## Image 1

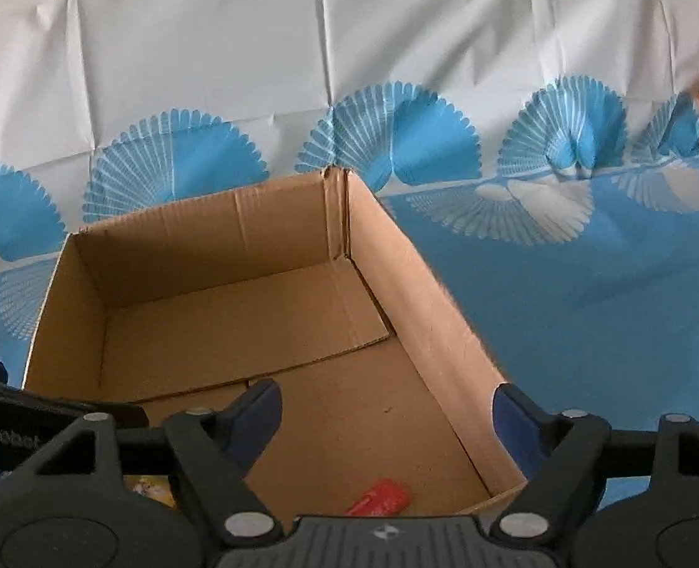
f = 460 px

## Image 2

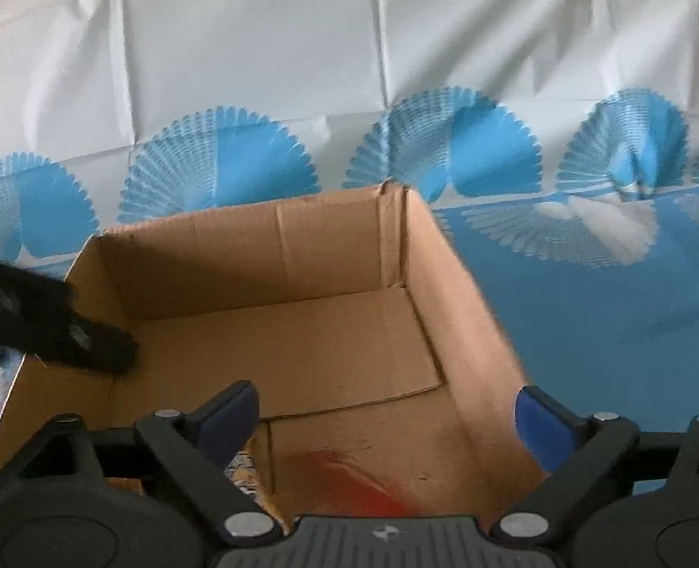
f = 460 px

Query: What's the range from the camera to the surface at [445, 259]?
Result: It's about 0.309 m away.
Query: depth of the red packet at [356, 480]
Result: It's roughly 0.282 m from the lens.
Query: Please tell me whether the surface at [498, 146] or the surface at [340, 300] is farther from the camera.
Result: The surface at [498, 146], I'd say.
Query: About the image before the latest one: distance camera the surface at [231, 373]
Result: Estimated at 0.383 m.
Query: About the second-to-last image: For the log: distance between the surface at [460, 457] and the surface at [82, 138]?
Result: Looks like 0.581 m.
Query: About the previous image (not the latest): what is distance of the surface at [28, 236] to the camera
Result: Roughly 0.556 m from the viewpoint.
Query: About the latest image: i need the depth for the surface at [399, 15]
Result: 0.517 m.
